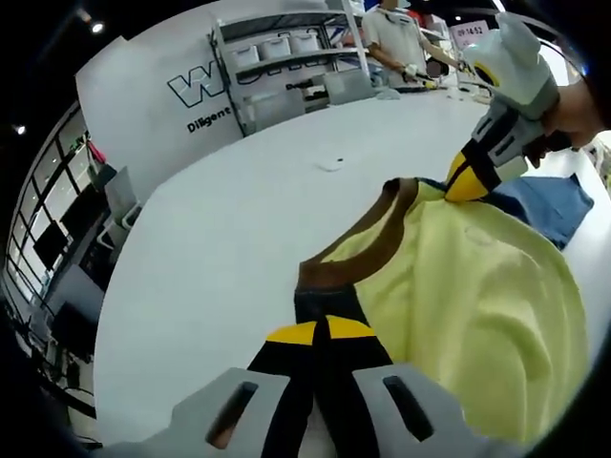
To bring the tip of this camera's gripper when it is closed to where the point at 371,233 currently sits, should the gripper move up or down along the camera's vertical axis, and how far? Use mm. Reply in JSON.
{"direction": "up", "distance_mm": 47}

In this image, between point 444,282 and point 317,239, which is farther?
point 317,239

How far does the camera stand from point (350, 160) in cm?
29.9

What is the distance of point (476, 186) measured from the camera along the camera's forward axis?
5.35 inches

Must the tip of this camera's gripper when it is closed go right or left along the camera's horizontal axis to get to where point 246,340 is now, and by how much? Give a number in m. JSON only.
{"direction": "left", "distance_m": 0.043}

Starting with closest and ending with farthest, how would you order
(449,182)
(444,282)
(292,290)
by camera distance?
(444,282) → (292,290) → (449,182)

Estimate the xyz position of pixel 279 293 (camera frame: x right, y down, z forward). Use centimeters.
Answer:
(-2.4, 5.0, 15.1)

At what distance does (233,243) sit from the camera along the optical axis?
0.703 feet

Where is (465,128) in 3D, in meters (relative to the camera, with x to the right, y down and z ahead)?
(0.373, -0.242, 0.336)

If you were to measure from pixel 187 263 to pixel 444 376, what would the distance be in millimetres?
263

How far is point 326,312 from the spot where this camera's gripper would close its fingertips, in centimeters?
1.4

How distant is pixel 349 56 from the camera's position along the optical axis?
2.093 metres

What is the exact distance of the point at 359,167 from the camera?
0.898 feet

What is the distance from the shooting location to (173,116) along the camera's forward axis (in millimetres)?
1625

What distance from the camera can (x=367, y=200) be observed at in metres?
0.211

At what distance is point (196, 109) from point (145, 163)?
2.775ft

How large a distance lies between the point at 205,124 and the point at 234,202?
88.40 inches

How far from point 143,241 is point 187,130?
2.164 m

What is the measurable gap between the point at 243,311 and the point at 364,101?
3.323 feet

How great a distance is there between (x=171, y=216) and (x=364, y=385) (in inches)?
16.79

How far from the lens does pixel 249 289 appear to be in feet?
0.528

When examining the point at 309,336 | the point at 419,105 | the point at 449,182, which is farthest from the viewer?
the point at 419,105

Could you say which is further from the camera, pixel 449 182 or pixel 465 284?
pixel 449 182

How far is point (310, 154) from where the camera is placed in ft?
1.191

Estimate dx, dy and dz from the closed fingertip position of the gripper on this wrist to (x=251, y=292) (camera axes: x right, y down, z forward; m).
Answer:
(-0.046, 0.002, 0.034)

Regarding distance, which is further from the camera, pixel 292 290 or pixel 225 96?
pixel 225 96

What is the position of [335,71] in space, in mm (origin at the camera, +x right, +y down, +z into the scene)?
(355, -2235, 2222)
